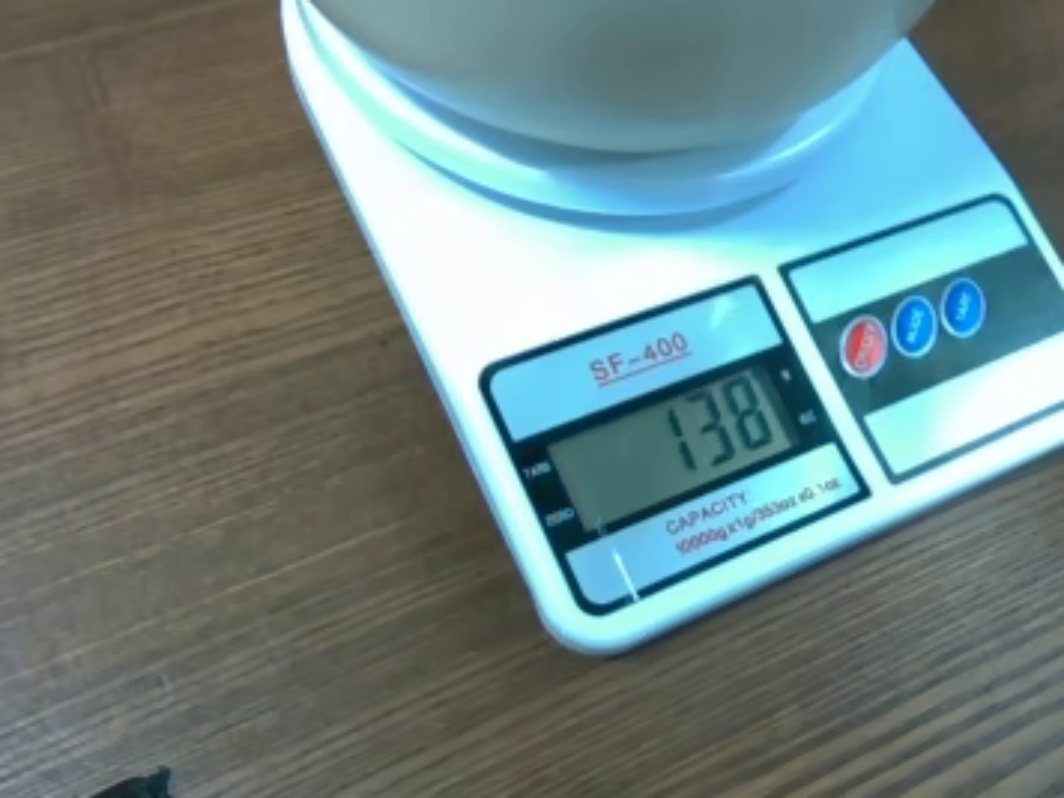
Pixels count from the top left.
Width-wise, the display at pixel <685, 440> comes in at 0.8in.
